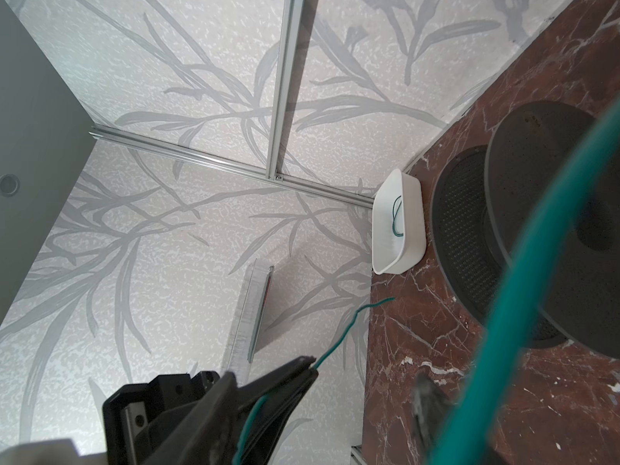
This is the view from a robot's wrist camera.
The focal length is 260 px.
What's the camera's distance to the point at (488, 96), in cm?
It's 48.0cm away.
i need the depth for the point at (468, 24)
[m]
Looks like 0.441m.
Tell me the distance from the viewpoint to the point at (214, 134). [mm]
805mm, roughly.
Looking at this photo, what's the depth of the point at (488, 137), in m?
0.460m from the camera.
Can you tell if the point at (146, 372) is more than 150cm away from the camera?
no
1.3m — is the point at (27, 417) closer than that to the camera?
yes
